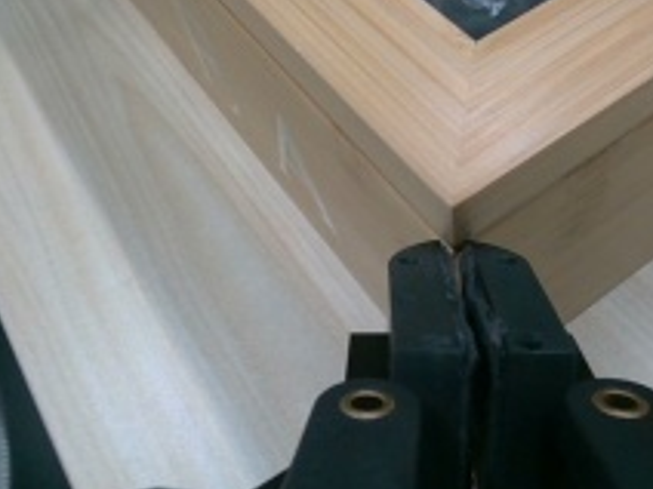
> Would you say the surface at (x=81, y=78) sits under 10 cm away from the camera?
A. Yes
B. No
B
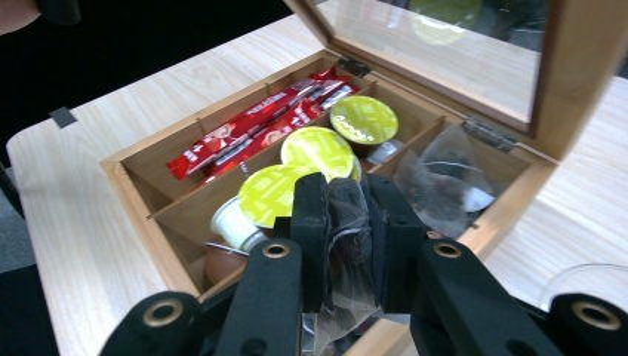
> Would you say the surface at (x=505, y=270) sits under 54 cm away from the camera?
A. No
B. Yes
B
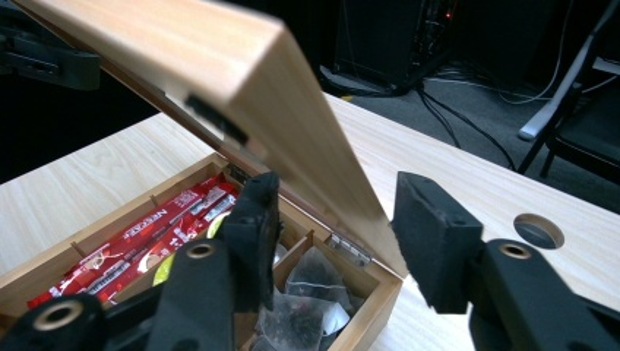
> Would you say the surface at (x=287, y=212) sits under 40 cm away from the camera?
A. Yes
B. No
A
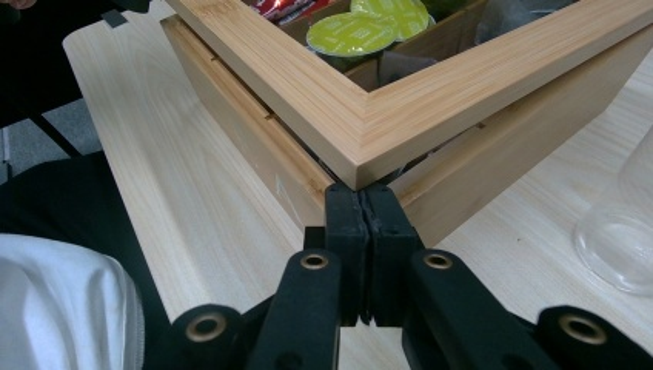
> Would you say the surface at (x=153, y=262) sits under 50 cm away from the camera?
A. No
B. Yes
B
